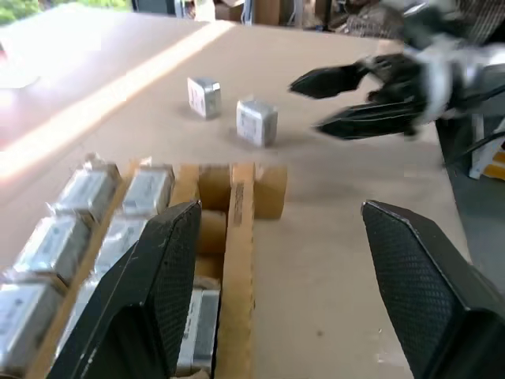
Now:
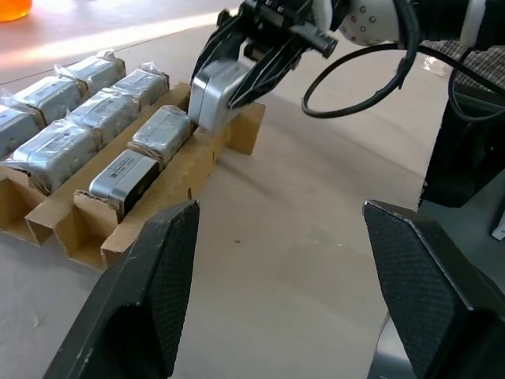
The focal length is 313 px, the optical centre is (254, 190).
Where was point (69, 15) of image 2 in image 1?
[18, 113]
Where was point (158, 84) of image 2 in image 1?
[167, 183]
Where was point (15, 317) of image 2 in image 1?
out of view
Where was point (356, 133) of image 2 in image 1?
[366, 153]
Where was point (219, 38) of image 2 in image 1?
moved
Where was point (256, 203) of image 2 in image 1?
[318, 279]
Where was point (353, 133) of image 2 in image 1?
[363, 154]
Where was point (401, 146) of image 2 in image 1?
[413, 152]
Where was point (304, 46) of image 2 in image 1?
moved
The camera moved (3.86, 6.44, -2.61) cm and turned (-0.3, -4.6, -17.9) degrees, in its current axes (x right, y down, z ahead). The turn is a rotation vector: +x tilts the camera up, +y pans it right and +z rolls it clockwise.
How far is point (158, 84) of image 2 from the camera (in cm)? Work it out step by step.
Same point in image 1: (167, 183)
Lens distortion: small
Corrected for the turn = (167, 183) rotated by (0.3, 4.6, 17.9) degrees = (200, 159)
Shift in y = 159 - 84 = 75 px
Pixels from centre = 159 - 190 = -31 px
Depth = (focal length * move down - pixels from centre * move ahead) / shift = (313 * 6.44 - (-31) * (-2.61)) / 75 = (2015.72 - 80.91) / 75 = 1934.81 / 75 = 25.8 cm
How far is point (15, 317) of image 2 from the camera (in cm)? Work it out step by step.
Same point in image 1: out of view, so can't triangulate
Depth ≈ 14.7 cm
